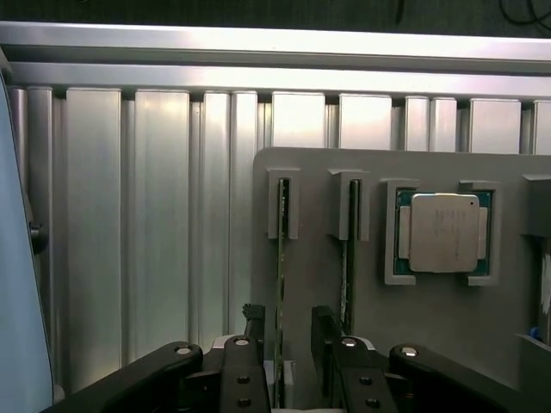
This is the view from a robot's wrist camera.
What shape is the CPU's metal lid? Square with rounded corners
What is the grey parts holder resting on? It's on the slatted metal surface.
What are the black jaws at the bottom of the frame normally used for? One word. Gripping
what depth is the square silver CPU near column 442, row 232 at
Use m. 0.182
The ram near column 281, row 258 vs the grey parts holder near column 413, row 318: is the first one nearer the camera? Yes.
